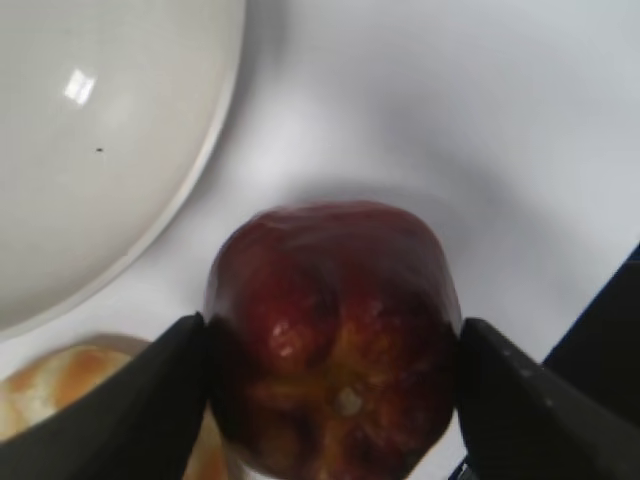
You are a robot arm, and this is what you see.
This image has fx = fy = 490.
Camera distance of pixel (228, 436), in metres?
0.100 meters
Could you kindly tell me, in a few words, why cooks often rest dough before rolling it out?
To relax the gluten.
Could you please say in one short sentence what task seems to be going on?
The gripper seems to be picking up or moving a round, dark red object near a pale dish.
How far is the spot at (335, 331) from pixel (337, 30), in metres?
0.100 meters
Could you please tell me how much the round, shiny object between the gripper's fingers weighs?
Sorry, I can't tell its weight.
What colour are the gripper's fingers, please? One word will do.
Black
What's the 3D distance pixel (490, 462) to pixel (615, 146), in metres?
0.122 meters
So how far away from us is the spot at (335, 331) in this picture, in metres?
0.090 meters
